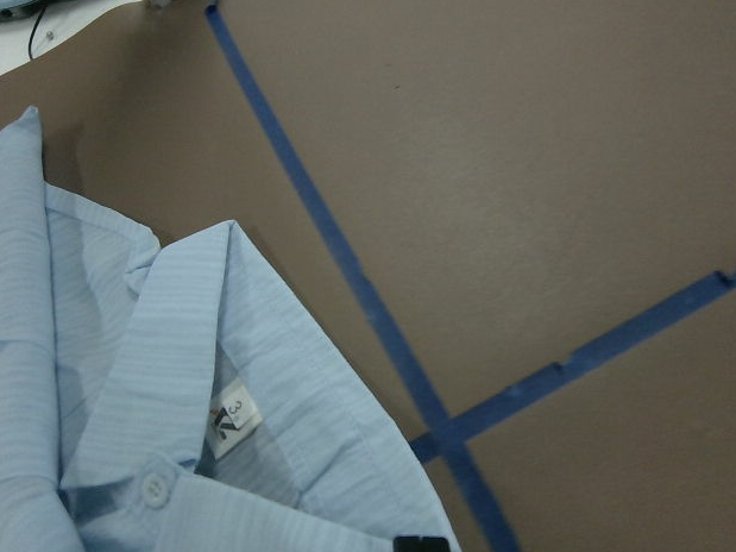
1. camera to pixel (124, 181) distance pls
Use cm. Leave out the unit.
32.9
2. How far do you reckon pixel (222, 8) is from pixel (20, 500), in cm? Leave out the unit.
33.8
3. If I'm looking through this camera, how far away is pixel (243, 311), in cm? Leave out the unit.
24.4
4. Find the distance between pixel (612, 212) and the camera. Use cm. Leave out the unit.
24.3
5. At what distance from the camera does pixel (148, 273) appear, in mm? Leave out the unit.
285
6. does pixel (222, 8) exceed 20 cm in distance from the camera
Yes
